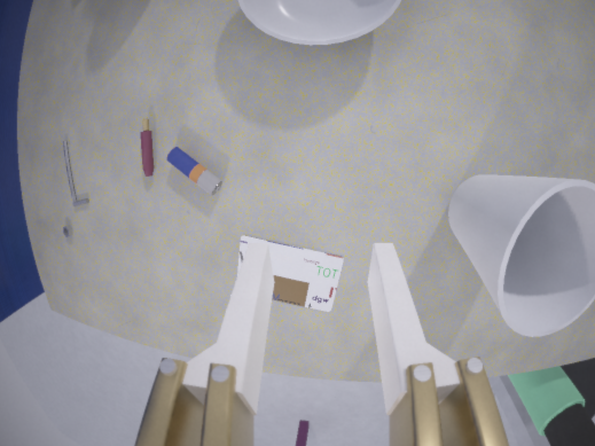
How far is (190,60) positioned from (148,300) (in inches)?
9.42

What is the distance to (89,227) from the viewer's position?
0.265m

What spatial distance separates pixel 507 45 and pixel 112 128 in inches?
13.89

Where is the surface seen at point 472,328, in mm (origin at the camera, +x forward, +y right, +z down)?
(226, 166, 101)

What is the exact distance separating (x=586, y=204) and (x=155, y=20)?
0.347 meters

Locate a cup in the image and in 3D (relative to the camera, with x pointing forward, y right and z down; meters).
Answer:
(543, 251), at (0.145, 0.167, 0.019)

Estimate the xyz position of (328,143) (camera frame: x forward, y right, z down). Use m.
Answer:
(0.204, 0.022, -0.058)

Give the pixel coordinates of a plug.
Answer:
[147,149]

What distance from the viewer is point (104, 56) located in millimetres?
210

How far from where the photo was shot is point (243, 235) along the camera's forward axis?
234 millimetres

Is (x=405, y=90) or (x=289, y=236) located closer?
(x=405, y=90)

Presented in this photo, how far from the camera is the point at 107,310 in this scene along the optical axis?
0.972 feet

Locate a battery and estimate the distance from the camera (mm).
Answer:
(194,171), 212 mm

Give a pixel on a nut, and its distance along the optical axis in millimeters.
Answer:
(68, 231), 265 millimeters

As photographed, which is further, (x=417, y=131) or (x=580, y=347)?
(x=580, y=347)

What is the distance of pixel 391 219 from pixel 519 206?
0.377 feet

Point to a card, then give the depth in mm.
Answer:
[300, 274], 236 mm

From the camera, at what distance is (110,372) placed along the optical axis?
67.09 inches

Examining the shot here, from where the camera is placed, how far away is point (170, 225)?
0.245 metres

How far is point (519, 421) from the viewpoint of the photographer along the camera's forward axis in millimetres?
806

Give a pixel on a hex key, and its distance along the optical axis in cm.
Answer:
(70, 178), 24.9 cm

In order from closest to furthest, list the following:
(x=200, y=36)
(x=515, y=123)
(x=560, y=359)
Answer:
(x=515, y=123), (x=200, y=36), (x=560, y=359)

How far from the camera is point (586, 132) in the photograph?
0.512ft
